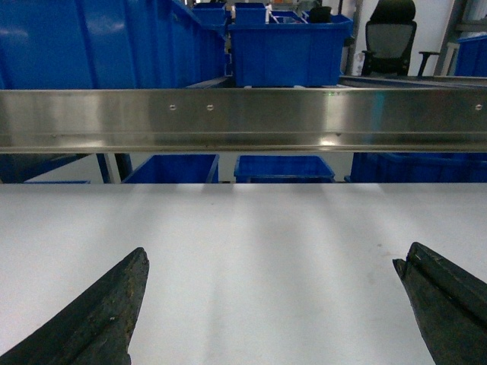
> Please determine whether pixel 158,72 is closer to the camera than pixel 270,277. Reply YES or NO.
NO
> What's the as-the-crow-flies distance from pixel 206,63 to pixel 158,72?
approx. 448 millimetres
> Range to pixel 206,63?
approx. 893 millimetres
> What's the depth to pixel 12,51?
approx. 448 millimetres
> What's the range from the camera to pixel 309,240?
approx. 436 millimetres
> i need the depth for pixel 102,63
approx. 454 millimetres
